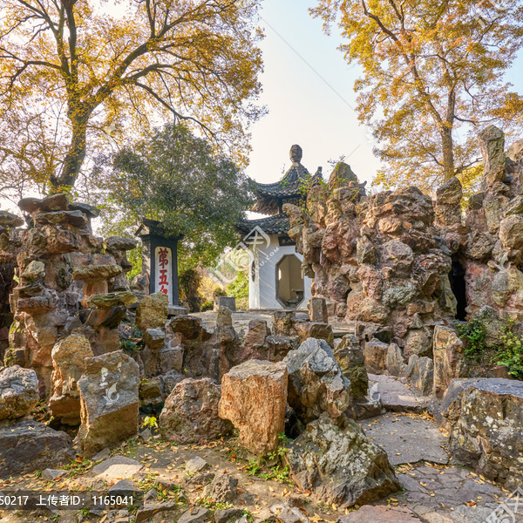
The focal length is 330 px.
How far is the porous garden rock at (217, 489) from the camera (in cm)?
290.0
